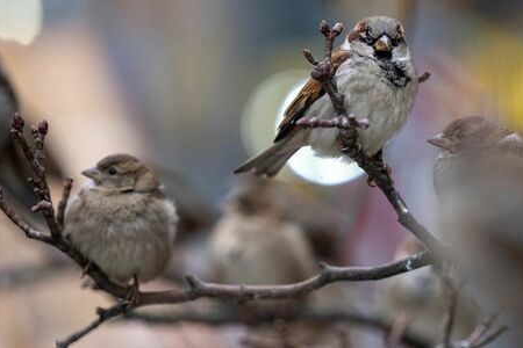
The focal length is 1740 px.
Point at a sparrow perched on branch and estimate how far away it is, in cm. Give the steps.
Location: (363, 91)
Edges: (256, 174), (407, 46)
Apparent span = √((407 - 256)² + (174 - 46)²) = 198 px
Actual span ≈ 11.5 cm
Distance from the camera = focal length · actual span / apparent span = 1740 · 11.5 / 198 = 101.1 cm
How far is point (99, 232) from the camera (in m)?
1.206
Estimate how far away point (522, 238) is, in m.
0.825
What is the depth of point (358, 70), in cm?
100.5
